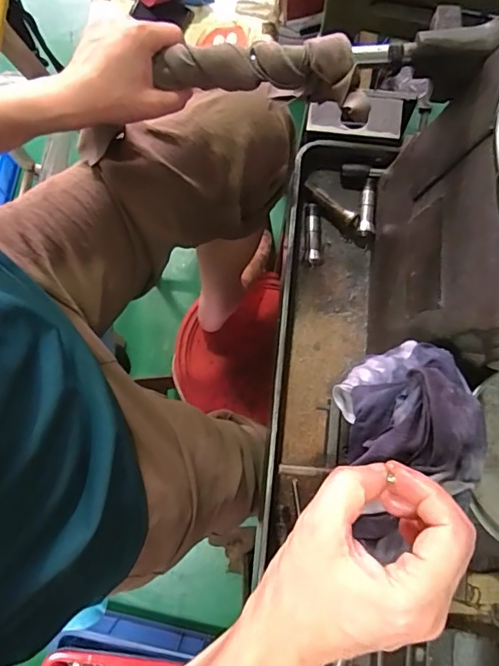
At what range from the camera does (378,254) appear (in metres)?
0.587

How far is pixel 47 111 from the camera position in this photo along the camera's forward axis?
1.217 ft

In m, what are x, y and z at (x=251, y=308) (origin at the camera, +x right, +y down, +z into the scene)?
(0.005, -0.046, 0.920)

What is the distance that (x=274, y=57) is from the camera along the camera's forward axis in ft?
1.273

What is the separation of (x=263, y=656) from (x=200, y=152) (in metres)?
0.419

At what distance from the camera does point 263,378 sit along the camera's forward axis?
0.900m

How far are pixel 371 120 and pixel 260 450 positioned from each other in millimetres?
439

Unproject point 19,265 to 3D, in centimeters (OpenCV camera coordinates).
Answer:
(-20.6, -6.1, 44.1)

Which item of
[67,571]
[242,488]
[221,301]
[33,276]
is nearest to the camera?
[67,571]

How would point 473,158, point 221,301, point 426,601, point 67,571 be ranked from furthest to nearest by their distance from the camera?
point 221,301
point 473,158
point 67,571
point 426,601

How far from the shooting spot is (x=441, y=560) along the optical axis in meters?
0.201

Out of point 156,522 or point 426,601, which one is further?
point 156,522

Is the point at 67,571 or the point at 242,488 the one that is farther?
the point at 242,488

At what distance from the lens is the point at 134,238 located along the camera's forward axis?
472 mm

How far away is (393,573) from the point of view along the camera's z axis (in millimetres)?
205

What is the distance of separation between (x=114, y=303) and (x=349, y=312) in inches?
10.77

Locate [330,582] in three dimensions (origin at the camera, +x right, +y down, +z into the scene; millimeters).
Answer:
(35, 107, 210)

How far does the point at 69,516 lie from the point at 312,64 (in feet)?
1.251

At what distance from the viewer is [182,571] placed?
1.186 metres

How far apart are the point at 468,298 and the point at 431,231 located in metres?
0.101

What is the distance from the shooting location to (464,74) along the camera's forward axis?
393mm

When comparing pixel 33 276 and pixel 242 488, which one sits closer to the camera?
pixel 33 276

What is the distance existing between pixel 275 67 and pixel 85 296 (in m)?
0.258
